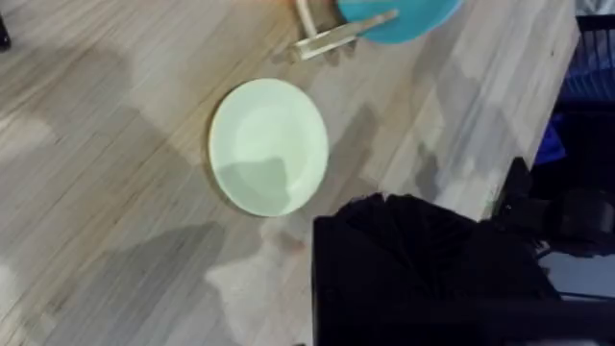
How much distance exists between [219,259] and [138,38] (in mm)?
169

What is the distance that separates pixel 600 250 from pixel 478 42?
1.041ft

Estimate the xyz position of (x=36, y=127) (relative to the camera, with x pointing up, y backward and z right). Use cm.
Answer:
(2.9, -20.4, -15.6)

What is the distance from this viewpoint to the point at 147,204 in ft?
0.79

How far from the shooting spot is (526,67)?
23.69 inches

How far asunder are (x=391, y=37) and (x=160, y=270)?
0.27m

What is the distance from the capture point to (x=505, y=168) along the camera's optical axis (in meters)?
0.57

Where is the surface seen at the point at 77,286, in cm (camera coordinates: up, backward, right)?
(-6.9, -21.9, -14.2)

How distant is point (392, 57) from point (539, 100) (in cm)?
41.6

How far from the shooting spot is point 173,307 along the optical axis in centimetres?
25.5

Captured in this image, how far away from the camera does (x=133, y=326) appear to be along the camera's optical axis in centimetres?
23.9

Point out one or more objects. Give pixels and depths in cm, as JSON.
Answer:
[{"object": "pale plate", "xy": [269, 145], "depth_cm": 29.6}]

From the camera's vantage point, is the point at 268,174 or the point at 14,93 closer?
the point at 14,93

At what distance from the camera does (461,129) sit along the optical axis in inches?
19.07

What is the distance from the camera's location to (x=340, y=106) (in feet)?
1.14

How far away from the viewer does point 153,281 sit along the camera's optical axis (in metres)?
0.25

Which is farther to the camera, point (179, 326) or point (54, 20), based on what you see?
point (179, 326)

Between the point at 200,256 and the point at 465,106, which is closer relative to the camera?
the point at 200,256
